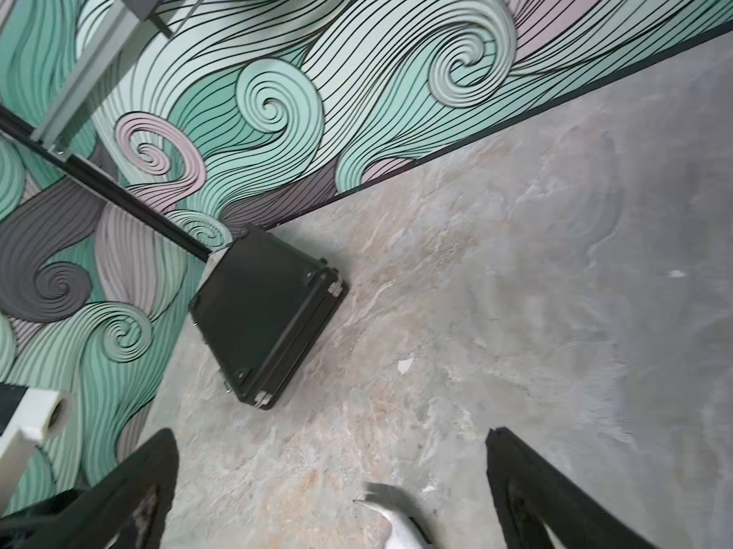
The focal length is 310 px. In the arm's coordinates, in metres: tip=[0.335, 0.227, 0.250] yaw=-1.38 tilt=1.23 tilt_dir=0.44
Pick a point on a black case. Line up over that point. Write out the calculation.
Black case: pixel (265, 302)
Going straight down, the gripper lands at: (501, 510)
Error right in the picture ≈ -0.246 m
Error up in the picture ≈ 0.248 m
Picture right, in the arm's axes = (cos(yaw), sin(yaw)) = (cos(-1.38), sin(-1.38)) = (0.190, -0.982)
Picture up, in the arm's axes = (-sin(yaw), cos(yaw)) = (0.982, 0.190)
Move = error right × picture right + error up × picture up = -0.246 × (0.190, -0.982) + 0.248 × (0.982, 0.190) = (0.197, 0.289) m
Target = tip + move = (0.335, 0.227) + (0.197, 0.289) = (0.532, 0.516) m
Length of the move = √(0.197² + 0.289²) = 0.350 m
Lined up before moving (within 0.02 m)? 0.350 ≥ 0.02, so no
